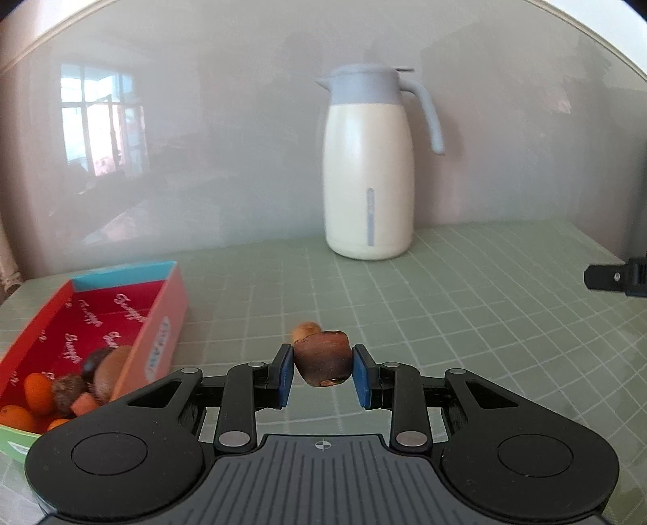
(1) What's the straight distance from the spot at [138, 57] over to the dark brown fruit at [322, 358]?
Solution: ~565 millimetres
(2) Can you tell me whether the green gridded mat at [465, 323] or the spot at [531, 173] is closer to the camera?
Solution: The green gridded mat at [465, 323]
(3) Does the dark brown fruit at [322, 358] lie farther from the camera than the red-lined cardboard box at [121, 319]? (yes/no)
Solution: No
